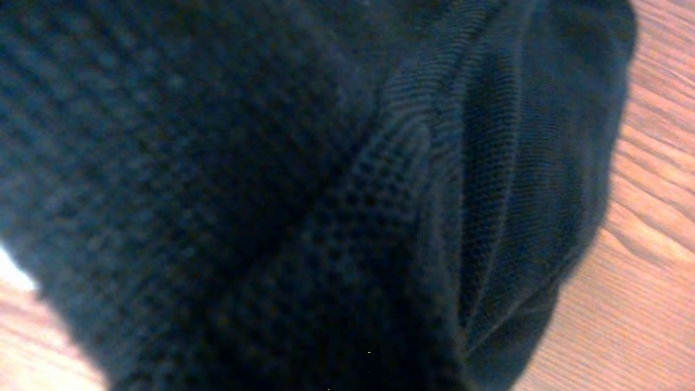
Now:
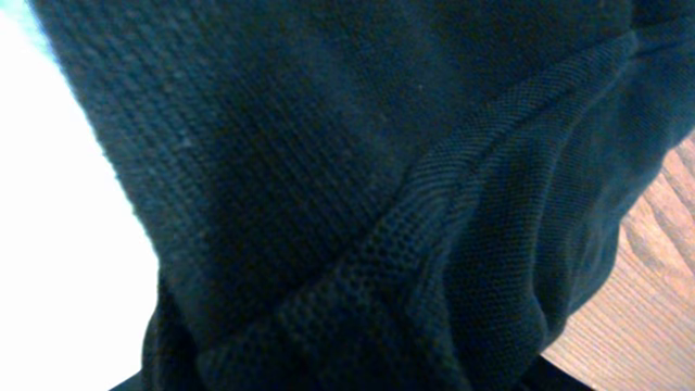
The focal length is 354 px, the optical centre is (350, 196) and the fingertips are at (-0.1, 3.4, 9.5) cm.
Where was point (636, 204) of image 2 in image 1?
[614, 211]
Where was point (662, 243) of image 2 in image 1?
[661, 241]
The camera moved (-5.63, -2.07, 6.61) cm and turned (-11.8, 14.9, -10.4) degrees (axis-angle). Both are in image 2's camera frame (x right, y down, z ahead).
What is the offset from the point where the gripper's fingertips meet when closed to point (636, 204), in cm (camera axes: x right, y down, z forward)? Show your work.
Match in image 1: (614, 211)
Lens distortion: small
Without the rotation = (614, 211) rotated by (11.8, -14.9, 10.4) degrees = (492, 174)
Disparity in x = 492 − 636 = -144 px
Pixels from centre = 492 − 350 = 142 px
Depth = (focal length × move right − pixels from centre × move ahead) ÷ disparity = (354 × (-5.63) − 142 × 6.61) ÷ (-144) = (-1993.02 − 938.62) ÷ (-144) = -2931.64 ÷ (-144) = 20.4 cm
Right of the camera ≈ 16.8 cm
Down from the camera ≈ 0.5 cm
From the fingertips = (right, down, depth) − fingertips = (16.8, 0.5, 20.4) − (-0.1, 3.4, 9.5) = (16.9, -2.9, 10.9) cm
Between the fingers? no
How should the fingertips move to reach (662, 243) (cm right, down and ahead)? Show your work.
Match in image 1: (661, 241)
Lens distortion: small
Without the rotation = (661, 241) rotated by (11.8, -14.9, 10.4) degrees = (518, 205)
Disparity in x = 518 − 662 = -144 px
Pixels from centre = 518 − 350 = 168 px
Depth = (focal length × move right − pixels from centre × move ahead) ÷ disparity = (354 × (-5.63) − 168 × 6.61) ÷ (-144) = (-1993.02 − 1110.48) ÷ (-144) = -3103.5 ÷ (-144) = 21.6 cm
Right of the camera ≈ 19.4 cm
Down from the camera ≈ 2.9 cm
From the fingertips = (right, down, depth) − fingertips = (19.4, 2.9, 21.6) − (-0.1, 3.4, 9.5) = (19.5, -0.5, 12.1) cm
Between the fingers? no
